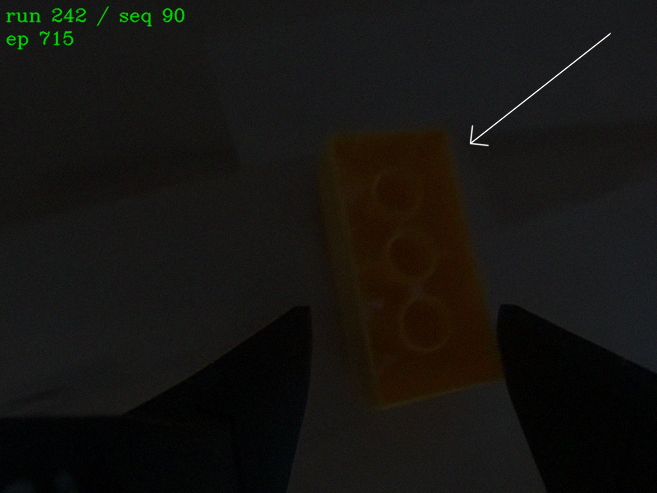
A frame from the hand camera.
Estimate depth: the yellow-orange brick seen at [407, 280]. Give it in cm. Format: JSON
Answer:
{"value_cm": 10.5}
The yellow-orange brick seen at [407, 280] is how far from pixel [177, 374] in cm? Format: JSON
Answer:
{"value_cm": 6.1}
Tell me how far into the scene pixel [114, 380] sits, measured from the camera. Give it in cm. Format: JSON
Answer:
{"value_cm": 11.0}
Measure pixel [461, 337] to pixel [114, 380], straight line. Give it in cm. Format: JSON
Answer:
{"value_cm": 8.4}
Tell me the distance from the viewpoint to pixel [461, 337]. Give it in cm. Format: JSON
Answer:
{"value_cm": 10.7}
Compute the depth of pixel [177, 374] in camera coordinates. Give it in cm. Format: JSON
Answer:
{"value_cm": 11.2}
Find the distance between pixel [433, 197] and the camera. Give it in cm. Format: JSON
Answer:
{"value_cm": 11.4}
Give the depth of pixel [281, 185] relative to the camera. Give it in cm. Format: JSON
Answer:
{"value_cm": 12.9}
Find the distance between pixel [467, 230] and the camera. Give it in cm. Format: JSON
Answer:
{"value_cm": 11.2}
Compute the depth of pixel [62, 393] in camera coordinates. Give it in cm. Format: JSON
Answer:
{"value_cm": 10.7}
